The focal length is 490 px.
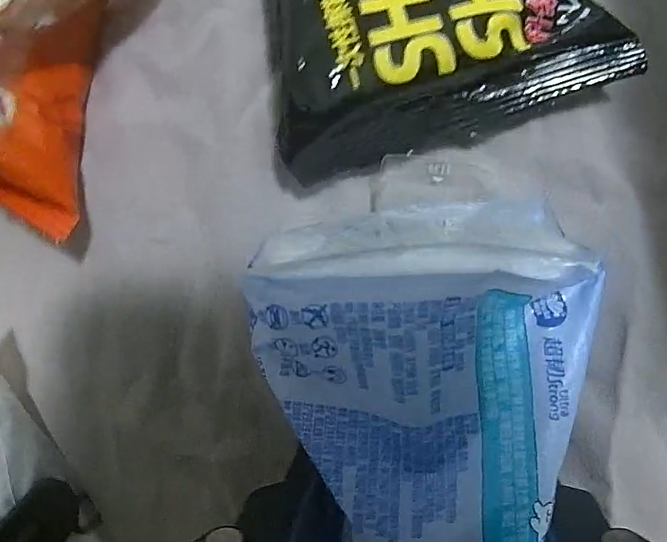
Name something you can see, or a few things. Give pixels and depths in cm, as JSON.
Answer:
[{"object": "blue wipes pack", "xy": [433, 418], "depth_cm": 7.9}]

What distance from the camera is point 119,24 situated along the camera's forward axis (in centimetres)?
12.7

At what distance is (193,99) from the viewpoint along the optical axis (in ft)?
0.41

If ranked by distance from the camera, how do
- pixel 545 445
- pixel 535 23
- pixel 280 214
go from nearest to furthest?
pixel 545 445, pixel 535 23, pixel 280 214

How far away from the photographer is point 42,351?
13.8cm

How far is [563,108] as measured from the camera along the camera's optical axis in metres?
0.10

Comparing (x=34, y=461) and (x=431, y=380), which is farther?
(x=34, y=461)

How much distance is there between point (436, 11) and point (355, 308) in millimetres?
71

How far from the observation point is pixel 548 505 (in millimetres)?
73

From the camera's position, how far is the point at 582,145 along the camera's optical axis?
0.344 feet

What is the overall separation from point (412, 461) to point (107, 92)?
0.13 m

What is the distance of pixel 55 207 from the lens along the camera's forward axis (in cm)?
12.2

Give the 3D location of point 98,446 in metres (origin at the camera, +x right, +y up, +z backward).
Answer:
(-0.077, -0.052, -0.136)

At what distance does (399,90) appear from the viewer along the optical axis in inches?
4.04

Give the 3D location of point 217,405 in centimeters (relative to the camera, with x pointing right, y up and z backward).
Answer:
(-3.2, -3.5, -12.7)

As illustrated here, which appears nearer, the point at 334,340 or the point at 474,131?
the point at 334,340

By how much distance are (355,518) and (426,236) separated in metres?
0.05

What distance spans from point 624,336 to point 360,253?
7.2 centimetres
